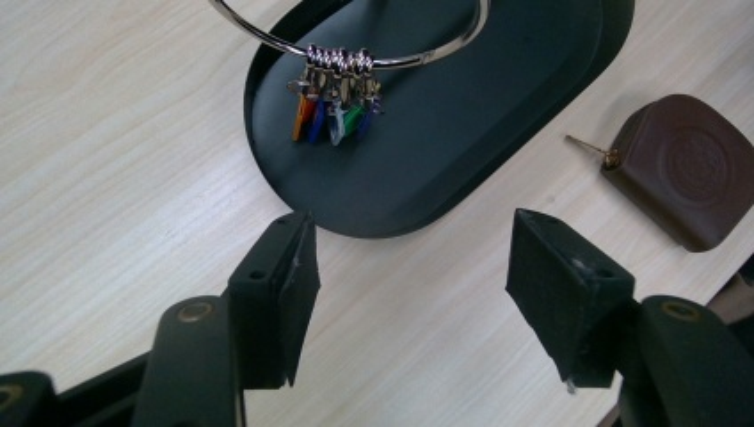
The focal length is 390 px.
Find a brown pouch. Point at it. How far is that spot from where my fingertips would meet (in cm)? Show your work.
Where the fingertips would meet: pixel (412, 235), depth ≈ 11.2 cm
Brown pouch: pixel (680, 161), depth ≈ 27.4 cm
Forward = object depth - fingertip depth = 27.4 - 11.2 = 16.2 cm
Right of the fingertips ≈ 20.9 cm
Down from the fingertips ≈ -4.4 cm
Distance = √(forward² + right² + down²) = √(16.2² + 20.9² + (-4.4)²) = 26.8 cm
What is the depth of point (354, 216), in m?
0.257
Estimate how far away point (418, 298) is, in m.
0.263
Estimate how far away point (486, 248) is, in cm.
27.3
